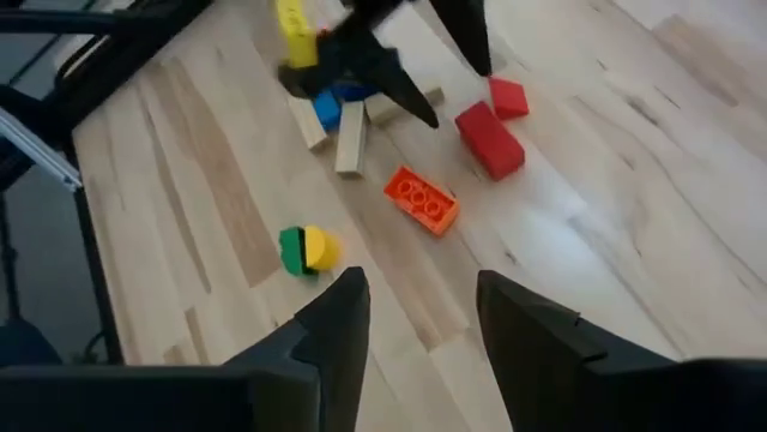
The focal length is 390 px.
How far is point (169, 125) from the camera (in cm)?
52.1
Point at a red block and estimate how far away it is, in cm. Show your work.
Pixel: (496, 149)
Opposite edges: (467, 110), (513, 171)
Size in pixels = sqrt((513 - 467)**2 + (171 - 110)**2) = 76 px
True size ~ 6.6 cm
Depth = focal length * true size / size in pixels = 390 * 6.6 / 76 = 33.9 cm
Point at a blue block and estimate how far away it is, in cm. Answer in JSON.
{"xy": [326, 106], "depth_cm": 41.5}
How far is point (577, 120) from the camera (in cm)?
33.3
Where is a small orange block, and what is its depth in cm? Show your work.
Pixel: (414, 193)
Opposite edges: (393, 177), (452, 221)
Size in pixels = sqrt((452 - 393)**2 + (221 - 177)**2) = 74 px
True size ~ 6.9 cm
Depth = focal length * true size / size in pixels = 390 * 6.9 / 74 = 36.4 cm
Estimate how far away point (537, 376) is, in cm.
7.2
